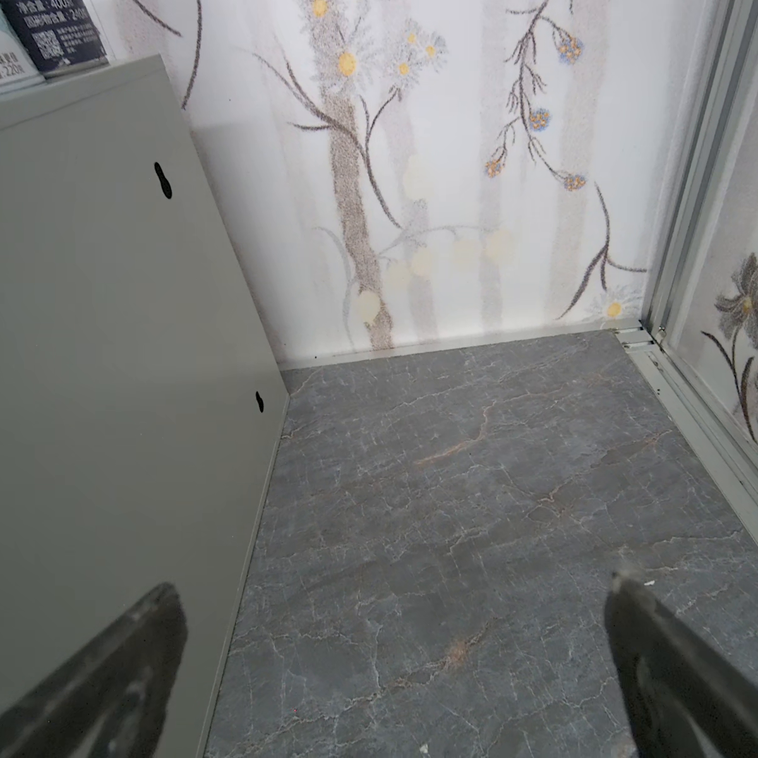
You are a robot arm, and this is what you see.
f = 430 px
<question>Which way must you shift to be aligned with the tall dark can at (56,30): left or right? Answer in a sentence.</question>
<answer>The answer is left.</answer>
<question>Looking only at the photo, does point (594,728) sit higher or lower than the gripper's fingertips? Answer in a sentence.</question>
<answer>In the photo, point (594,728) appears lower than the gripper's fingertips.</answer>
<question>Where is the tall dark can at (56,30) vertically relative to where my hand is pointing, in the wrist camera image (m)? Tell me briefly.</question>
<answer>About 0.142 meters up.</answer>
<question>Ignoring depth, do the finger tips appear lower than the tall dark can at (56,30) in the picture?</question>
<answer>Yes.</answer>
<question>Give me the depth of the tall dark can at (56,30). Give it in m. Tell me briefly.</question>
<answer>Looks like 0.269 meters.</answer>
